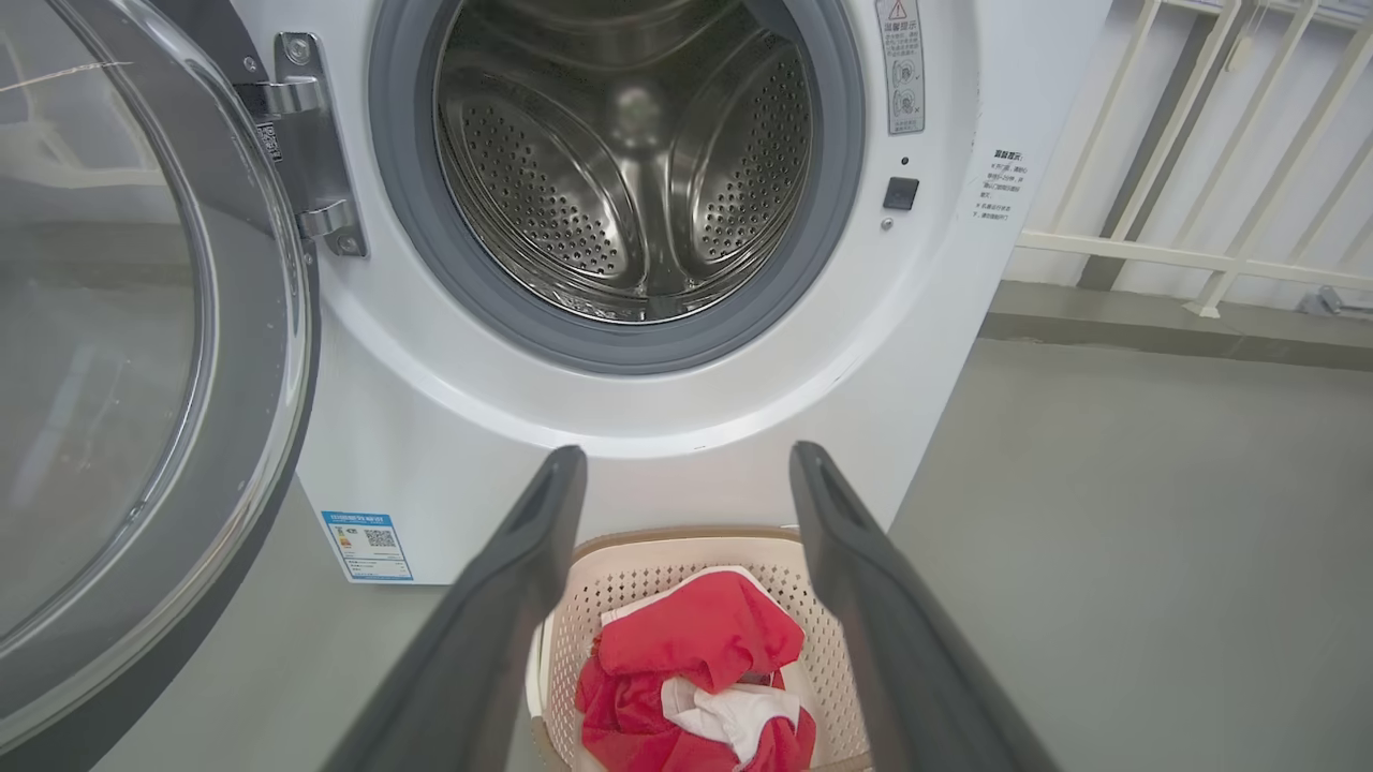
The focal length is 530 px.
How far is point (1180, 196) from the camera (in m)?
1.333
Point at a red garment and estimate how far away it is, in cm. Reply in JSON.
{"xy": [712, 634], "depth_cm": 43.7}
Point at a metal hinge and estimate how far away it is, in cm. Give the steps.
Location: (288, 103)
Endpoints: (274, 47), (318, 238)
Size in pixels = √((318 − 274)² + (238 − 47)²) = 196 px
Actual size ≈ 11.8 cm
Distance = focal length × actual size ÷ size in pixels = 530 × 11.8 ÷ 196 = 31.9 cm
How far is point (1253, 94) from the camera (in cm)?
118.9
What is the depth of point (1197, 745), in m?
0.503
